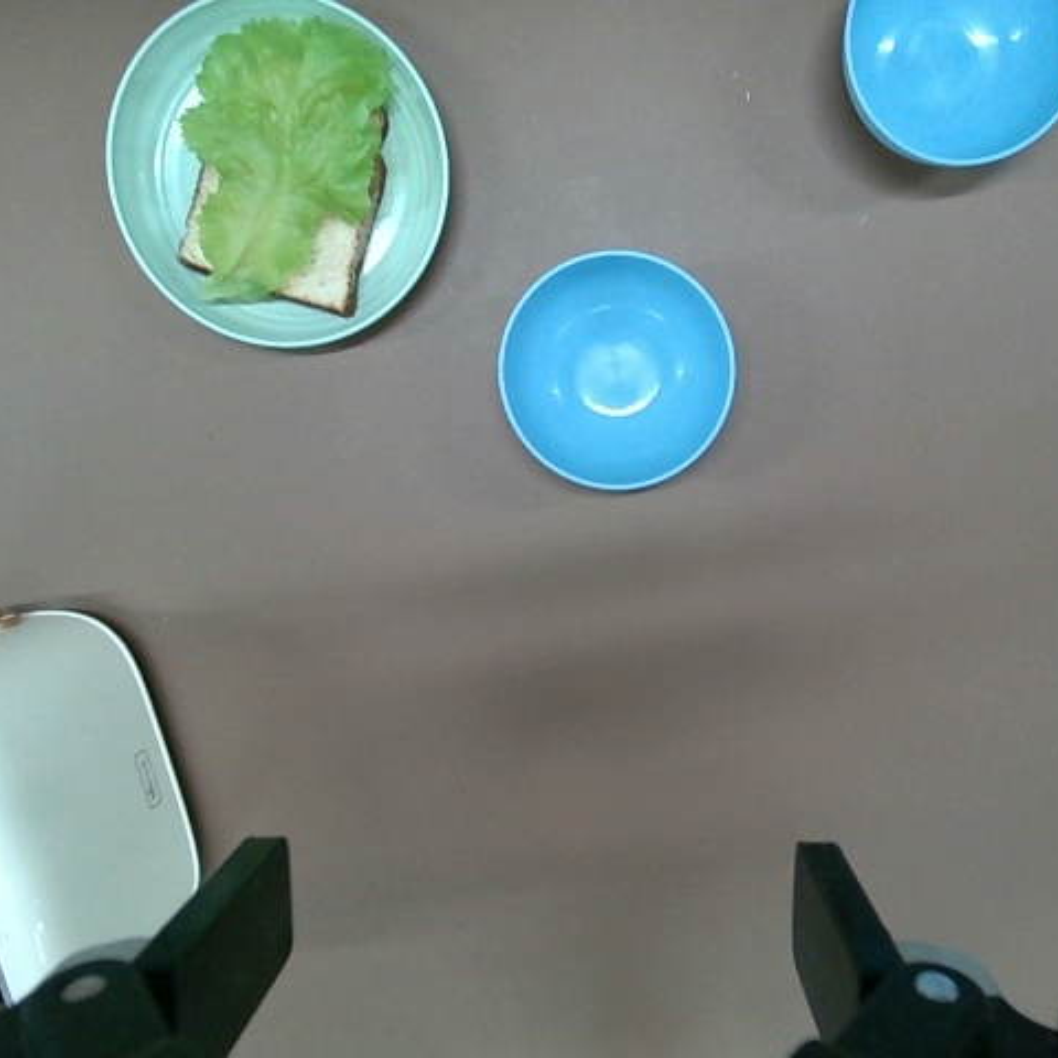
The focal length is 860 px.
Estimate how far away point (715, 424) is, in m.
0.49
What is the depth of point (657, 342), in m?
0.52
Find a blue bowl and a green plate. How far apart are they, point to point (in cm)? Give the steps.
Blue bowl: at (620, 347), depth ≈ 52.1 cm
Green plate: at (155, 170), depth ≈ 50.6 cm
Gap in the image plane ≈ 29.7 cm
Depth gap = 52.1 − 50.6 = 1.5 cm
Straight-line distance = √(gap in the image plane² + depth gap²) = √(29.7² + 1.5²) = 29.7 cm
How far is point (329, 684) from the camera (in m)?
0.58
